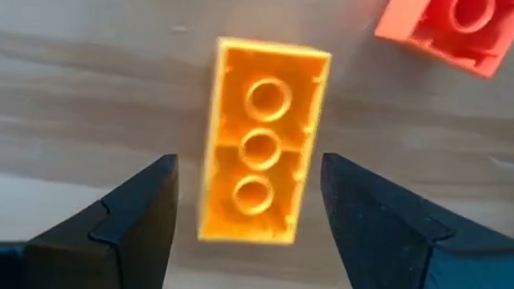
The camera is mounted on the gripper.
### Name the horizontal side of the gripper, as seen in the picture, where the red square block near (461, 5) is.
right

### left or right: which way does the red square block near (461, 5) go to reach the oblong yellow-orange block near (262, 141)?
left

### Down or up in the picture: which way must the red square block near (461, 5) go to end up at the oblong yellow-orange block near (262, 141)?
down

